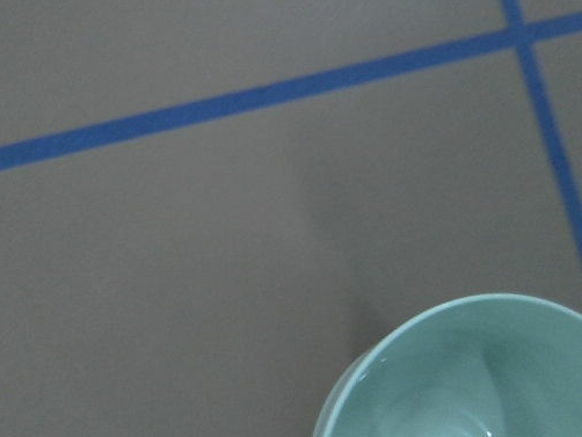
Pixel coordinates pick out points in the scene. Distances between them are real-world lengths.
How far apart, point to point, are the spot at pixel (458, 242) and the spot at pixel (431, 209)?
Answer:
2.0 cm
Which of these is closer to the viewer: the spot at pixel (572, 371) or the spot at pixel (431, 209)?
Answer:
the spot at pixel (572, 371)
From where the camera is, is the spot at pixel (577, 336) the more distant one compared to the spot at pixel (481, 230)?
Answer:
no
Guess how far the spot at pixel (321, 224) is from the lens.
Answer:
24.1 cm
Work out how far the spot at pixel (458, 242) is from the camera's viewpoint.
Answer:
25.1 cm
